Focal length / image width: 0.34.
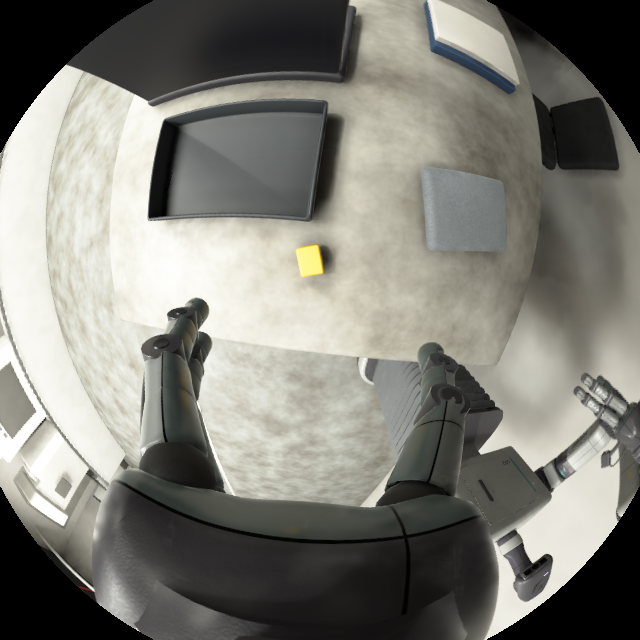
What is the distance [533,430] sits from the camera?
2.027 feet

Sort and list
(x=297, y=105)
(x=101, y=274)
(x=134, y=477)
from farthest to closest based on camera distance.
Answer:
(x=101, y=274) → (x=297, y=105) → (x=134, y=477)

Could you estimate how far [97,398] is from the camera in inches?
75.08

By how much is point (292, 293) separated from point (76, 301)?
9.185 feet

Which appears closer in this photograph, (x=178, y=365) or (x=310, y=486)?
(x=178, y=365)

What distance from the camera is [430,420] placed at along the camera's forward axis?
64 mm

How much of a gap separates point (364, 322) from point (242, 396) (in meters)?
1.541

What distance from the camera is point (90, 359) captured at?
1600mm

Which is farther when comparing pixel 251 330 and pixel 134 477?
pixel 251 330

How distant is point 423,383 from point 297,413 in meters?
1.779

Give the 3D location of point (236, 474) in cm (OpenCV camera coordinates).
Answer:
(-112.4, 207.9, 225.8)

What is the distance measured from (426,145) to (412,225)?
17.2 cm

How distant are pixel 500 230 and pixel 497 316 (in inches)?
8.53

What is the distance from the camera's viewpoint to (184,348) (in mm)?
76

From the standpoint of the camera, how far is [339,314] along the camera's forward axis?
16.45 inches

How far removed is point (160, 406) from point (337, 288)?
372 millimetres

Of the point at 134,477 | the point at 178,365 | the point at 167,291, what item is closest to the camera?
the point at 134,477

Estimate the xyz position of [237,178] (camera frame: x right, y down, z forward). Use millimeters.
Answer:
(-147, -252, 310)

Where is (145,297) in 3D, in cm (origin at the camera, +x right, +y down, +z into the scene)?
(-42.1, -5.4, 40.4)

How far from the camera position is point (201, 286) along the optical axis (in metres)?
0.396

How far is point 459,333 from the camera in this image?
17.05 inches

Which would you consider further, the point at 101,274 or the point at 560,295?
the point at 101,274

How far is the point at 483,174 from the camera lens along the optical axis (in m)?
0.289
